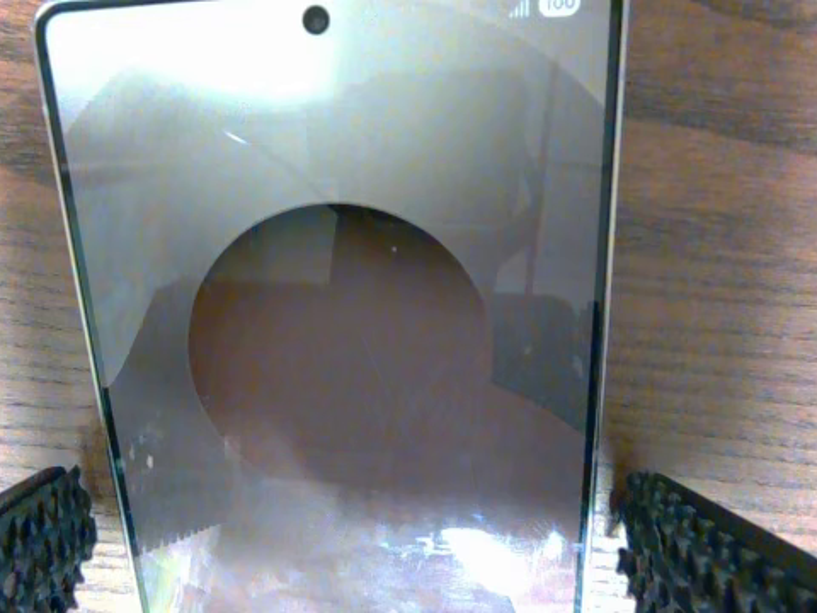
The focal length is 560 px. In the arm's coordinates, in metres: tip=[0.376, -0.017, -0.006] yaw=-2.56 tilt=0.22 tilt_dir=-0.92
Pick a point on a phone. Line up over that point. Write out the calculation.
Phone: at (334, 307)
Where the gripper would land: (360, 492)
Error right in the image ~ -0.004 m
Error up in the image ~ 0.035 m
Image right, in the arm's axes = (cos(yaw), sin(yaw)) = (cos(-2.56), sin(-2.56)) = (-0.836, -0.549)
Image up, in the arm's axes = (-sin(yaw), cos(yaw)) = (0.549, -0.836)
Move = error right * image right + error up * image up = -0.004 * (-0.836, -0.549) + 0.035 * (0.549, -0.836) = (0.023, -0.027) m
Target = tip + move = (0.376, -0.017) + (0.023, -0.027) = (0.399, -0.044) m
Distance to move = sqrt(0.023**2 + (-0.027)**2) = 0.035 m
Lined up already (within 0.02 m)? 0.035 >= 0.02, so no
